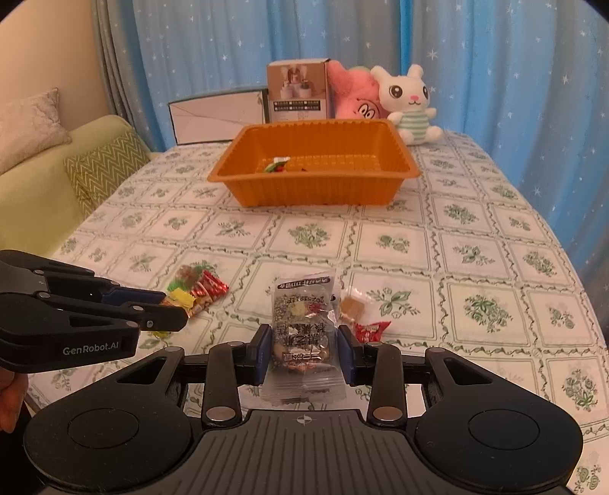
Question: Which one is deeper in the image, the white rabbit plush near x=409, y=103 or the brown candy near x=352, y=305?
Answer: The white rabbit plush.

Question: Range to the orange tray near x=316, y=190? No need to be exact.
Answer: The camera is 36 centimetres from the orange tray near x=316, y=190.

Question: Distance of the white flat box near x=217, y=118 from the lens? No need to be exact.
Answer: Its depth is about 61 centimetres.

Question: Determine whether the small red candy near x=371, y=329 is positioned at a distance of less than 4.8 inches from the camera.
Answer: No

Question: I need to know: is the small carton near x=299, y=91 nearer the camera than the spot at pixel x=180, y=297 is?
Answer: No

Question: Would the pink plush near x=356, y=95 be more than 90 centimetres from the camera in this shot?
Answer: No

